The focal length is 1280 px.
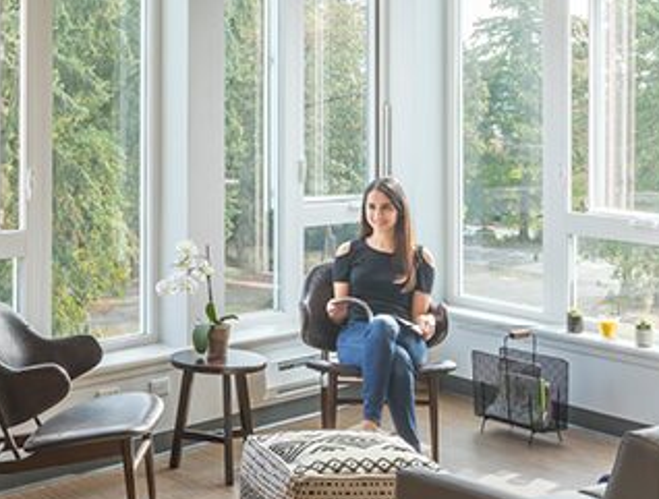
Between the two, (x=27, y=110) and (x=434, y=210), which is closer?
(x=27, y=110)

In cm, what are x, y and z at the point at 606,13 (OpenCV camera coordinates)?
(125, -107, 576)

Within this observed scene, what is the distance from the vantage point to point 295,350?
588 centimetres

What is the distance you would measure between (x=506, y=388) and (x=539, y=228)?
0.85 m

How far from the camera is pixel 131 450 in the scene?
4.28 metres

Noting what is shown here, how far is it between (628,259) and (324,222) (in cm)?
146

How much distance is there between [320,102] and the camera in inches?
244

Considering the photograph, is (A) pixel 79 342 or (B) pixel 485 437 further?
(B) pixel 485 437

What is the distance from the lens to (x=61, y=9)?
5.10m

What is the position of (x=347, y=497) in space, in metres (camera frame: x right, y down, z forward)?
(0.05, 0.73, 3.78)

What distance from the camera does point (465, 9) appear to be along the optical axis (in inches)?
252

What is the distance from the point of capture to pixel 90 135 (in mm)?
5242

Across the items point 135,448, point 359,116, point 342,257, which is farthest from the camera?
point 359,116

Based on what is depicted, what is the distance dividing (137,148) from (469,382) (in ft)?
6.93

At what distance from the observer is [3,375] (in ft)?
13.4

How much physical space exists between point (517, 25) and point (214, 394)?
7.50ft

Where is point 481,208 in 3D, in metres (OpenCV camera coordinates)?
(0.77, -0.21, 6.43)

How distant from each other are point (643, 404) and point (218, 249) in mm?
1968

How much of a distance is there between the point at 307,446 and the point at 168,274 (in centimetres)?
167

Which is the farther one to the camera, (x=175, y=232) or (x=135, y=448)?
(x=175, y=232)

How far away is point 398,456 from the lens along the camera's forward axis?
12.7 ft

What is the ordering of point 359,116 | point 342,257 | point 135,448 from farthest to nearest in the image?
point 359,116 > point 342,257 > point 135,448

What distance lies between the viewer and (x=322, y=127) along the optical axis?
6212mm
